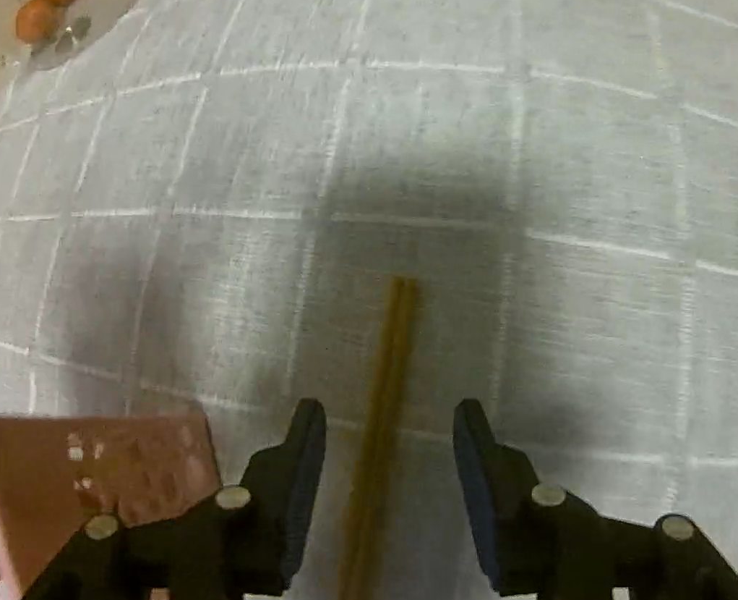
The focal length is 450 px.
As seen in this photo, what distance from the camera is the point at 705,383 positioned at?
0.122 meters

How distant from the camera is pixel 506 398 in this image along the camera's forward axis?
0.135 m

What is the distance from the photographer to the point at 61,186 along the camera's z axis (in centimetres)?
19.2

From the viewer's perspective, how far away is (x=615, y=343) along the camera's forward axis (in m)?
0.132

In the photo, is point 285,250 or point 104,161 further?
point 104,161

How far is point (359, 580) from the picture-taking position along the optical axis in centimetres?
13.0

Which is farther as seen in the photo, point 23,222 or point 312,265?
point 23,222

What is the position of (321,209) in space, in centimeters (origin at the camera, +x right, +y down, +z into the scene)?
(-1.8, -3.3, 16.0)

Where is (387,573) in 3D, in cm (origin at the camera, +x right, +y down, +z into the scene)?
(0.6, 9.2, 13.0)

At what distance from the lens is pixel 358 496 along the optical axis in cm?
13.7

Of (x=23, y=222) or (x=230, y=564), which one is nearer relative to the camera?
(x=230, y=564)

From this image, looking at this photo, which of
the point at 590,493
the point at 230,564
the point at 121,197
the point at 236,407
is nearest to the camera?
the point at 230,564

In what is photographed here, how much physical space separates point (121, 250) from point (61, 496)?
123 mm

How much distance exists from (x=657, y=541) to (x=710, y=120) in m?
0.173

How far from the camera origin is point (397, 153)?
0.159 metres

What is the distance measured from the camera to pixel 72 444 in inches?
3.55

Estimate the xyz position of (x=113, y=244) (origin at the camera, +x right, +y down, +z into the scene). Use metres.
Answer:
(-0.115, -0.025, 0.175)

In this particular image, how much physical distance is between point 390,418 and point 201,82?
0.173 meters

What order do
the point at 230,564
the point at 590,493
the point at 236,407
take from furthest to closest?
the point at 236,407, the point at 590,493, the point at 230,564

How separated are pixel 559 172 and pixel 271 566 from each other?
150 millimetres

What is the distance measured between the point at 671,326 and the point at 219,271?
0.546 ft

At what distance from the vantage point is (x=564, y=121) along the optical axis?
15.0cm

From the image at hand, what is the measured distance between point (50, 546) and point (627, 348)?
174 mm
